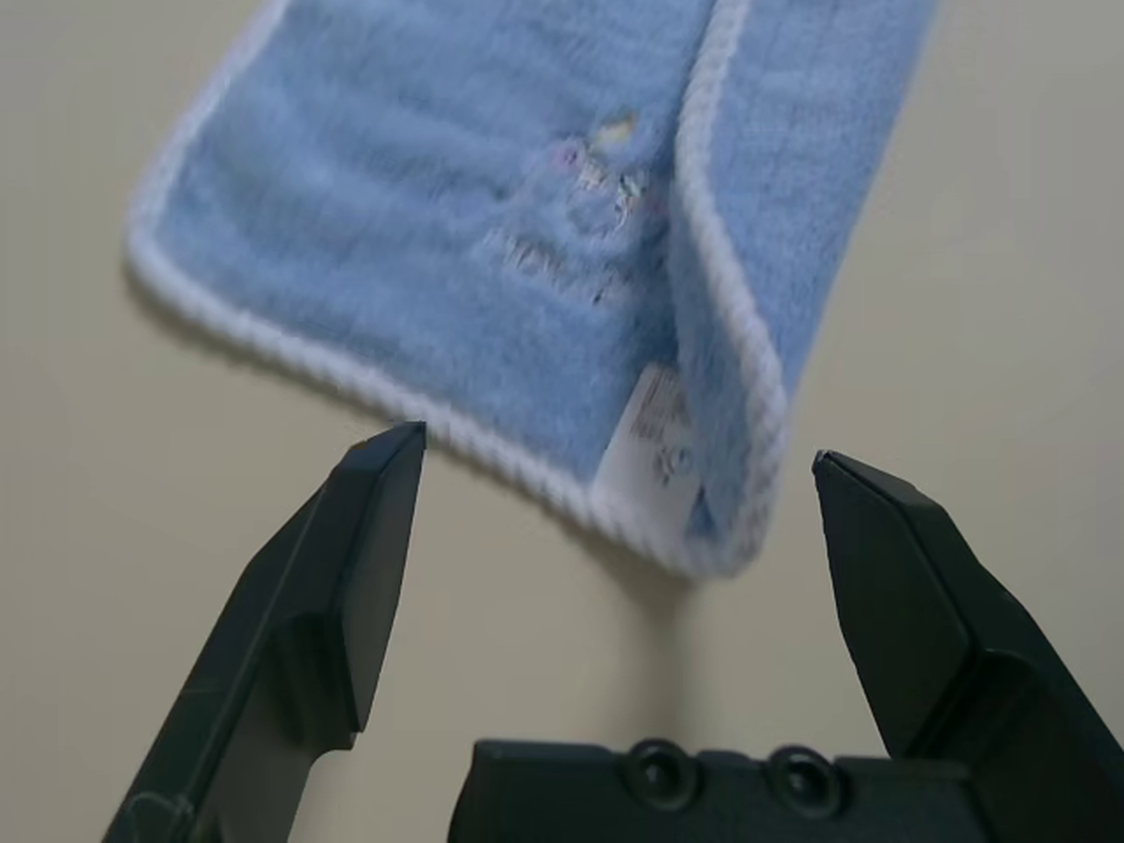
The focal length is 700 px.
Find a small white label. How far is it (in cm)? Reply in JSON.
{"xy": [650, 469], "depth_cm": 16.1}
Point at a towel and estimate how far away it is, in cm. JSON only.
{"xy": [545, 227], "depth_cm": 17.8}
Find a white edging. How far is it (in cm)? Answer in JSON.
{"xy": [364, 381], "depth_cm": 16.9}
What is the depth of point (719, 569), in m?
0.16
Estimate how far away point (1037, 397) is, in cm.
17.7
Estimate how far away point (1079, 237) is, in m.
0.19
